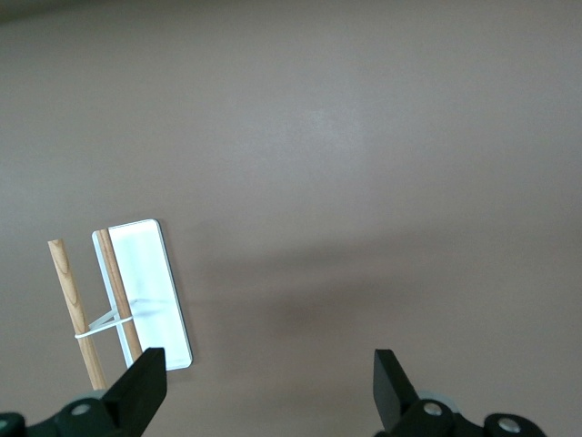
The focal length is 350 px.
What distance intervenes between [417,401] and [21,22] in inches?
26.54

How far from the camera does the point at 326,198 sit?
50.7 centimetres

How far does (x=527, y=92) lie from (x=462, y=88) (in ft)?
0.285

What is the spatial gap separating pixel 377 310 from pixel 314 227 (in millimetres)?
157

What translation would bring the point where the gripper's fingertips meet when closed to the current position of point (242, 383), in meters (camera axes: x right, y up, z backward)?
(-0.071, -0.192, -0.389)

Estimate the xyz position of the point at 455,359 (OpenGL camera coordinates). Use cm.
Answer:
(24.3, -20.5, -52.6)

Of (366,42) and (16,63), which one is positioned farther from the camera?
(16,63)

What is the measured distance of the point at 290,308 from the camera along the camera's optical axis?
532 millimetres

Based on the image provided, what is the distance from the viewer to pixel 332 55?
1.579 ft

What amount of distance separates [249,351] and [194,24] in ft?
1.592

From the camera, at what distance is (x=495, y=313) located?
0.513m

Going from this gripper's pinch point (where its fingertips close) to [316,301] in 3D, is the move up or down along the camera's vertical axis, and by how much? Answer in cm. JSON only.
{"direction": "down", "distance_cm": 5.6}

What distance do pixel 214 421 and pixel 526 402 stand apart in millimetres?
485

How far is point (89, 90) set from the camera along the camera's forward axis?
0.509 m

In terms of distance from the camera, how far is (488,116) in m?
0.479

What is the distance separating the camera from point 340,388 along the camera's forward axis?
0.544m

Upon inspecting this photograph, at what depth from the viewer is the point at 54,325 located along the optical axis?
56.1cm

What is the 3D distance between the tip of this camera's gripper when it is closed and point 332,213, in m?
0.359

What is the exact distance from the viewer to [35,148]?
52.5 cm

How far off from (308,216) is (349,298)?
13.7cm

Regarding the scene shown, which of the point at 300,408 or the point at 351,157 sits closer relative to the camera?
the point at 351,157

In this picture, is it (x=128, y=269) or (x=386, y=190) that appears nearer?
(x=386, y=190)

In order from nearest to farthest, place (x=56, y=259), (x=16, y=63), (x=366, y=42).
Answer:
(x=56, y=259) → (x=366, y=42) → (x=16, y=63)

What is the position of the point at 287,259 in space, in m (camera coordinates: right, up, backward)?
(-0.009, -0.055, -0.523)

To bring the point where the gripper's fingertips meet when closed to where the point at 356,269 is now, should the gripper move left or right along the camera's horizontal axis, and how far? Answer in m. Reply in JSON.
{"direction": "right", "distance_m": 0.102}

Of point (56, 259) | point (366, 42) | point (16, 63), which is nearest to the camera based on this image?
point (56, 259)

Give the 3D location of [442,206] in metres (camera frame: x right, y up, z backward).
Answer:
(0.211, 0.023, -0.498)
